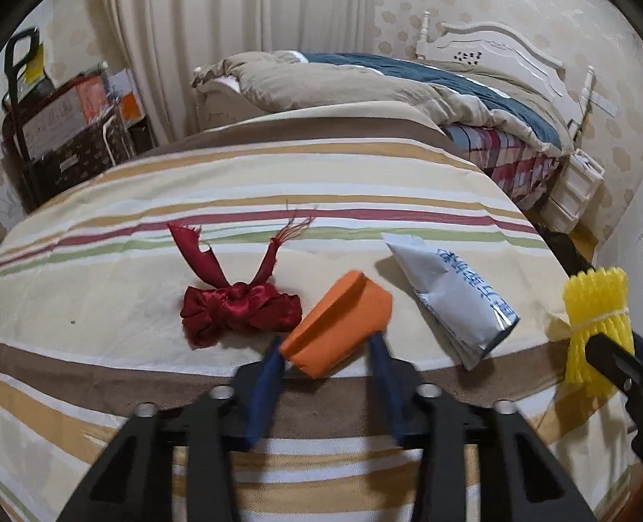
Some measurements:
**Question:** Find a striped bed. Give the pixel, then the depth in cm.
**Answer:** (281, 173), 23 centimeters

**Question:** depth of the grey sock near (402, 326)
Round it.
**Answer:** I can't answer that: there isn't a grey sock in the photo.

